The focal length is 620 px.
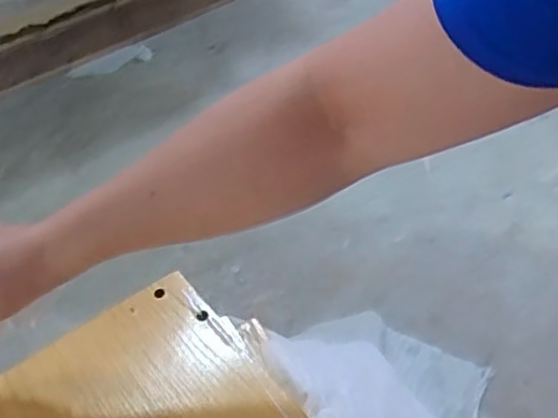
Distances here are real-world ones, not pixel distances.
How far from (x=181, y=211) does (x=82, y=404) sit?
185 millimetres

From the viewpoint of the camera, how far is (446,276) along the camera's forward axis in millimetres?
791

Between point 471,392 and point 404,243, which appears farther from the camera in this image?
point 404,243

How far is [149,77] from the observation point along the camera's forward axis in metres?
1.149

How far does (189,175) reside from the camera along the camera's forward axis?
1.209ft

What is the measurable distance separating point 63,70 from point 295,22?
487 millimetres

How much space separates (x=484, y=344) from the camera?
28.24 inches

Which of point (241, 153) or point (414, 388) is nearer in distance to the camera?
point (241, 153)

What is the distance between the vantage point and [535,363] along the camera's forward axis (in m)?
0.698

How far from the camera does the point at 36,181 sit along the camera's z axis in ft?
3.167

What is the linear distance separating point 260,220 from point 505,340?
0.442 meters

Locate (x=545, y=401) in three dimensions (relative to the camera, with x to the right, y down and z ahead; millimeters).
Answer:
(267, 189, 668)

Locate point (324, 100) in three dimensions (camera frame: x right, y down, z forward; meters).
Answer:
(0.025, -0.061, 0.339)

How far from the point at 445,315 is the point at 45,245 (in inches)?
19.96

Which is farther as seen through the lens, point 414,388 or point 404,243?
point 404,243

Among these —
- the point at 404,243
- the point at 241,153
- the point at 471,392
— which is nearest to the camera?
the point at 241,153

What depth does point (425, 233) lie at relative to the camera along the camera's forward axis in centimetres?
83.4

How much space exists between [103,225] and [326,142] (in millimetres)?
144

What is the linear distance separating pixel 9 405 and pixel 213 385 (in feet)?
0.481

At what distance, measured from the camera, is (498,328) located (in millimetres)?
732

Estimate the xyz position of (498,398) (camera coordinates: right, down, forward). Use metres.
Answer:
(0.221, 0.188, 0.673)

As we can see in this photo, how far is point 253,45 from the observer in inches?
47.67

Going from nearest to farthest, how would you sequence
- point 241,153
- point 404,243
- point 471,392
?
point 241,153
point 471,392
point 404,243
